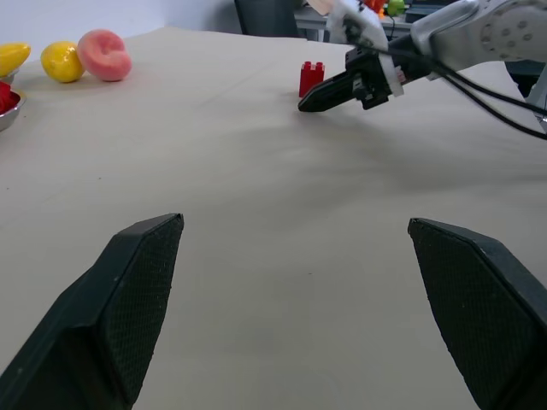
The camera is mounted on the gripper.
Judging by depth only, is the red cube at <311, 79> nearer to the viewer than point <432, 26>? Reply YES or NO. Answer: NO
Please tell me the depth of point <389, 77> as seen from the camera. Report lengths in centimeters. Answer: around 34.0 cm
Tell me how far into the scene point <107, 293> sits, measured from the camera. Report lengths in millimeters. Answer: around 60 mm
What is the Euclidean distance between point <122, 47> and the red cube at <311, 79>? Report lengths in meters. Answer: around 0.296 m
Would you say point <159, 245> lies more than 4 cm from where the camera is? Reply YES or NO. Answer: YES
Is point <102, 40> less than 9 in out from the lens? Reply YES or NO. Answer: NO
